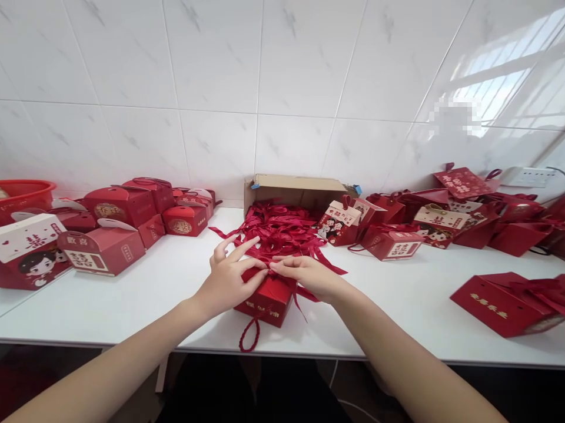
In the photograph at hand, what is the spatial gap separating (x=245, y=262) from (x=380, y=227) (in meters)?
0.419

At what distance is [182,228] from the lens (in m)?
0.521

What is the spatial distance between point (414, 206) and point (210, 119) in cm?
87.7

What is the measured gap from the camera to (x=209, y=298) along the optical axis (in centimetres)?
22.7

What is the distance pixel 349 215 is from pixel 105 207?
599 millimetres

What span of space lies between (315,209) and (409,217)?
39.4cm

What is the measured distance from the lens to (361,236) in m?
0.588

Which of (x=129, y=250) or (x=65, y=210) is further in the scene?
(x=65, y=210)

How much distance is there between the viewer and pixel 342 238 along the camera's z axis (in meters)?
0.556

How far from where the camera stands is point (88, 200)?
36.3 cm

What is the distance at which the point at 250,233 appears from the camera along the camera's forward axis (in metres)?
0.540

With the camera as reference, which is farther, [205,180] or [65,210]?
[205,180]

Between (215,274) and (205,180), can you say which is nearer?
(215,274)

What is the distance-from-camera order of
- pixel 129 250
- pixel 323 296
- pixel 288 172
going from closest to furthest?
pixel 323 296 → pixel 129 250 → pixel 288 172

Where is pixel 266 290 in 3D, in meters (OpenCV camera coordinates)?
(-0.025, 0.157, 0.276)

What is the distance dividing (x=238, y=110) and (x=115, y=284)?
2.291ft

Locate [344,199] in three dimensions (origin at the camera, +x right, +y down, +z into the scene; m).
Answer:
(0.174, -0.045, 0.551)

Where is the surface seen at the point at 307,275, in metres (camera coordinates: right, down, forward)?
(0.033, 0.117, 0.260)

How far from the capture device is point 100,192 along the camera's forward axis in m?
0.368

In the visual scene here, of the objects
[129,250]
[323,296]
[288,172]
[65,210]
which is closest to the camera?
[323,296]

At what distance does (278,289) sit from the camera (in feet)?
0.922

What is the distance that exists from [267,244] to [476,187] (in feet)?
2.519

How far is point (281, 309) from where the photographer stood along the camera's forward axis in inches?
10.69
